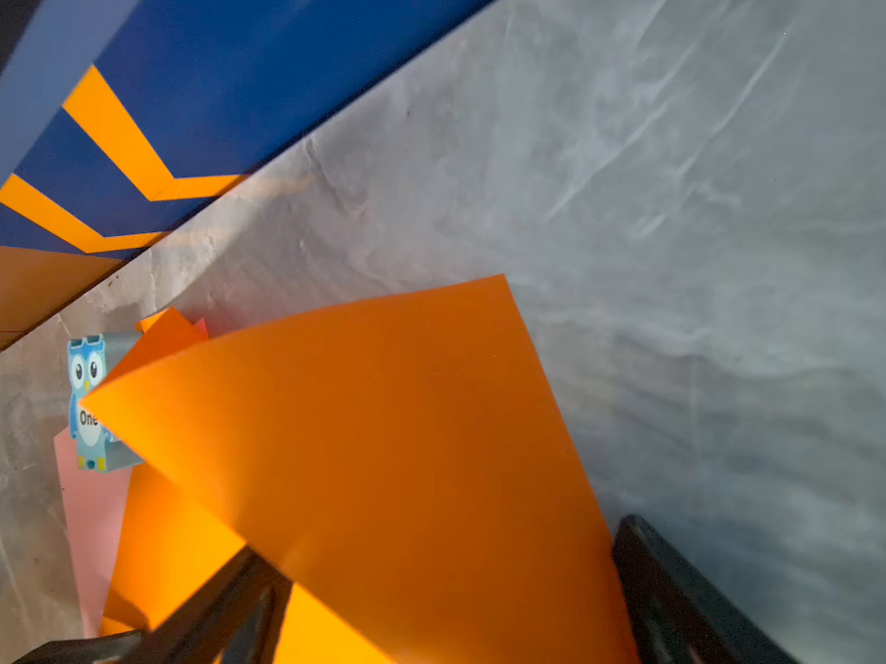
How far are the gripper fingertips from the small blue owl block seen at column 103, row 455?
Something like 9.1in.

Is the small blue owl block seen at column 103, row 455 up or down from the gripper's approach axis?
You'd move down.

